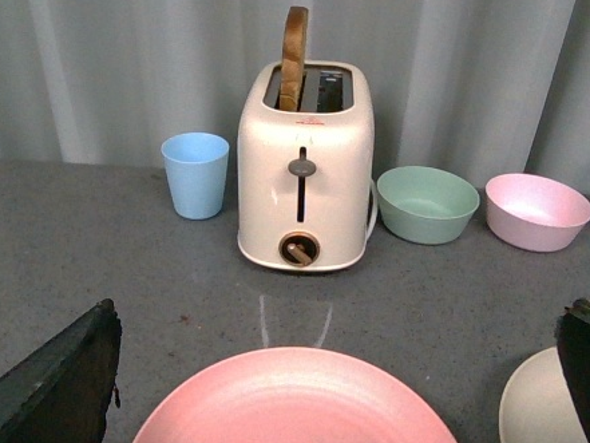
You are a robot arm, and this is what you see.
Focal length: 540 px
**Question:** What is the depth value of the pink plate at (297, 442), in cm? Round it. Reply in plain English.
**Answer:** The pink plate at (297, 442) is at a depth of 41 centimeters.

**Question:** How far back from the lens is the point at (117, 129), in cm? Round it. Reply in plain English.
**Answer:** The camera is separated from the point at (117, 129) by 75 centimeters.

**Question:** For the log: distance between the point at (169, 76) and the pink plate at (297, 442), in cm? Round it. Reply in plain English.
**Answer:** The segment joining the point at (169, 76) and the pink plate at (297, 442) has a length of 47 centimeters.

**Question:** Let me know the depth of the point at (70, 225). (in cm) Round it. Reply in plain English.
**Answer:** The point at (70, 225) appears at a camera distance of 63 centimeters.

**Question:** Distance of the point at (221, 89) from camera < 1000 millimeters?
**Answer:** Yes

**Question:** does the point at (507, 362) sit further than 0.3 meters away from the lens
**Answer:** Yes

